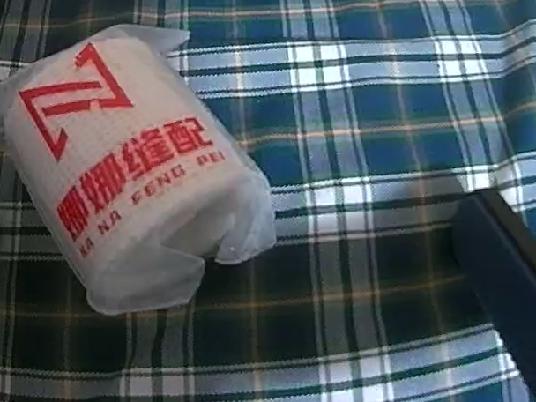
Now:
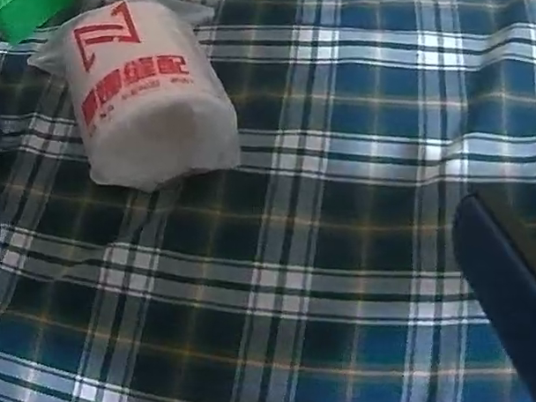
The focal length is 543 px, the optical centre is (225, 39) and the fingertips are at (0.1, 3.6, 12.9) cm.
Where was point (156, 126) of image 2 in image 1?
[180, 228]
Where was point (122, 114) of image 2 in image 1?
[135, 223]
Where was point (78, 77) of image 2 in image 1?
[39, 162]
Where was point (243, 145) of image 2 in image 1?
[274, 213]
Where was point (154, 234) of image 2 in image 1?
[180, 348]
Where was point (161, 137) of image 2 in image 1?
[187, 240]
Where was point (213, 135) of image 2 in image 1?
[250, 218]
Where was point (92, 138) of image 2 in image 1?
[87, 257]
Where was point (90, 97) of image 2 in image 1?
[72, 197]
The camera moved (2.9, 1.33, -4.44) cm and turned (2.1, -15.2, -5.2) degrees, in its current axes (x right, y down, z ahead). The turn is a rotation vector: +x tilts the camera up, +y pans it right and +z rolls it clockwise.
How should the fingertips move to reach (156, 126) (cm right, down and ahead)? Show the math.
Same point in image 1: (180, 228)
Lens distortion: small
With the camera's turn undone = (180, 228) rotated by (-2.1, 15.2, 5.2) degrees = (307, 254)
Disparity in x = 307 − 156 = 151 px
Pixels from centre = 307 − 225 = 82 px
Depth = (focal length × move right − pixels from centre × move ahead) / disparity = (543 × 2.9 − 82 × (-4.44)) / 151 = (1574.7 − (-364.08)) / 151 = 1938.78 / 151 = 12.8 cm
Right of the camera = (x − centre x) × depth / focal length = (156 − 225) × 12.8 / 543 = -1.6 cm
Down from the camera = (y − centre y) × depth / focal length = (126 − 39) × 12.8 / 543 = 2.1 cm
From the fingertips = (right, down, depth) − fingertips = (-1.6, 2.1, 12.8) − (0.1, 3.6, 12.9) = (-1.7, -1.5, -0.1) cm
If I closed now, would that point be between the fingertips? maybe
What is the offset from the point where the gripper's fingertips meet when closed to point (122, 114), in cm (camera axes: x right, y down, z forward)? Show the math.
Same point in image 1: (135, 223)
Lens distortion: small
With the camera's turn undone = (135, 223) rotated by (-2.1, 15.2, 5.2) degrees = (262, 241)
Disparity in x = 262 − 122 = 140 px
Pixels from centre = 262 − 225 = 37 px
Depth = (focal length × move right − pixels from centre × move ahead) / disparity = (543 × 2.9 − 37 × (-4.44)) / 140 = (1574.7 − (-164.28)) / 140 = 1738.98 / 140 = 12.4 cm
Right of the camera = (x − centre x) × depth / focal length = (122 − 225) × 12.4 / 543 = -2.4 cm
Down from the camera = (y − centre y) × depth / focal length = (114 − 39) × 12.4 / 543 = 1.7 cm
From the fingertips = (right, down, depth) − fingertips = (-2.4, 1.7, 12.4) − (0.1, 3.6, 12.9) = (-2.5, -1.9, -0.5) cm
If I closed now, would that point be between the fingertips? no
